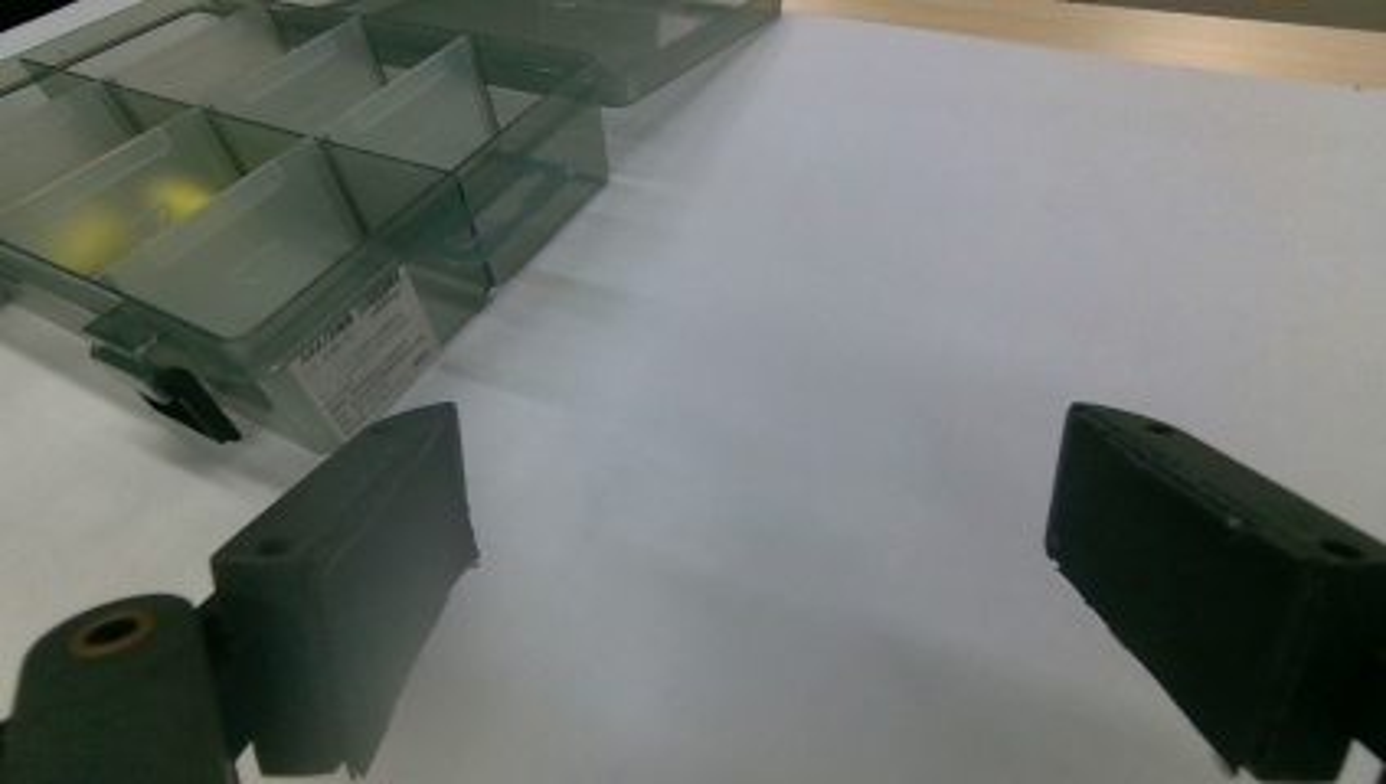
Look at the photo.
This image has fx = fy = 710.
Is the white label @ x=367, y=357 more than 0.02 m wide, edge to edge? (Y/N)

Y.

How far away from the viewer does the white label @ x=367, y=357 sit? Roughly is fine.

0.16 m.

